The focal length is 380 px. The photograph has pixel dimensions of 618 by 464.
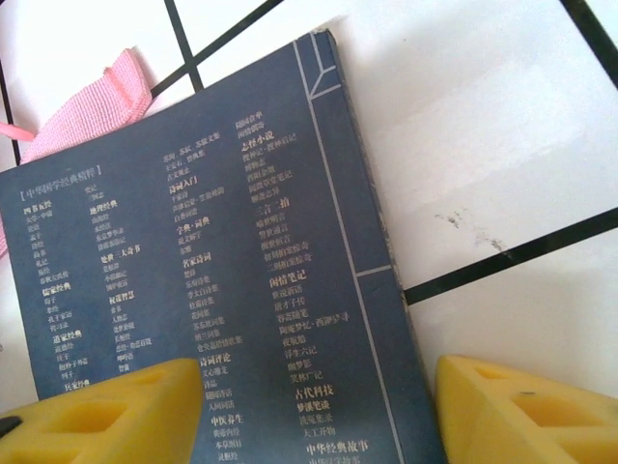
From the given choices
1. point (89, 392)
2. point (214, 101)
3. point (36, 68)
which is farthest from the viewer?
point (36, 68)

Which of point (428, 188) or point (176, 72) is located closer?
point (428, 188)

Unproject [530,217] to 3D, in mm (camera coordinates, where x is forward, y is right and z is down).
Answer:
(88, 51, -4)

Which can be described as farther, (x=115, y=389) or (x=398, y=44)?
(x=398, y=44)

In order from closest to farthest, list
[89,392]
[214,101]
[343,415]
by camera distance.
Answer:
1. [89,392]
2. [343,415]
3. [214,101]

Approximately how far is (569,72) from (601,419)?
0.073 metres

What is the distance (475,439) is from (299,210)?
0.216 feet

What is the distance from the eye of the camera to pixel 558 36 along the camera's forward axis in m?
0.088

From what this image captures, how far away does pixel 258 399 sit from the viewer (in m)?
0.106

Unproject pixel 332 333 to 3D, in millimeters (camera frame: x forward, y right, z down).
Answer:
(99, 6, 25)

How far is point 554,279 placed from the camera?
0.085 meters

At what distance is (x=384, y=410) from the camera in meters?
0.093

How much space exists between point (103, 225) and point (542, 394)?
13.1cm

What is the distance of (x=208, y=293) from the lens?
114 millimetres

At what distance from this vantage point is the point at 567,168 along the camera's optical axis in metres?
0.085

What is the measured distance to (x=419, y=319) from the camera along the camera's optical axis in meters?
0.096

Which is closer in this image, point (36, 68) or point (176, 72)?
point (176, 72)

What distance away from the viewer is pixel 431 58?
0.099m

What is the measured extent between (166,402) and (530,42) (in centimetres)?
11.4

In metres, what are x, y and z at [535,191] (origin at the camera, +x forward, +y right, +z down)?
(0.087, 0.052, -0.010)

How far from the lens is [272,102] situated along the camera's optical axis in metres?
0.111

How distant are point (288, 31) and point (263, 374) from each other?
10.3 cm

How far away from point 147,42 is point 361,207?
0.109 metres
